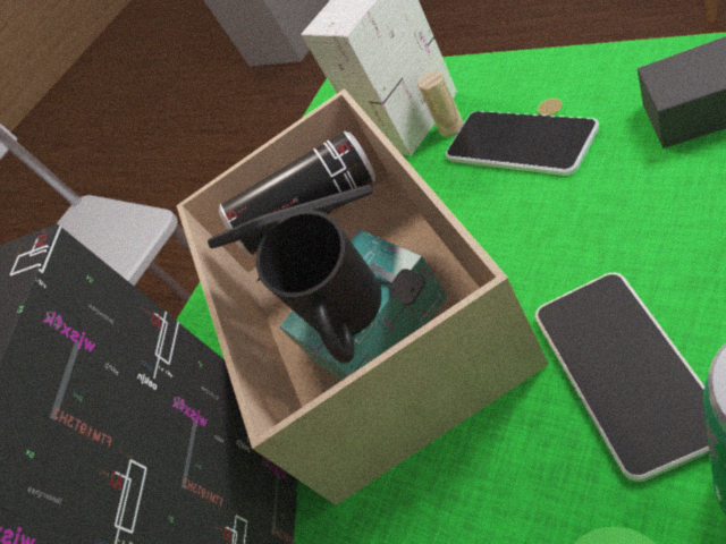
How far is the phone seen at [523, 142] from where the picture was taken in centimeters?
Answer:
63.7 cm
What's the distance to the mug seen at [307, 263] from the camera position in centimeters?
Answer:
51.8 cm
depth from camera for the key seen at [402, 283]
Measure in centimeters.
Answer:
51.5 cm
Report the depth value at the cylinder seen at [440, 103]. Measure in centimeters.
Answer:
66.7 cm
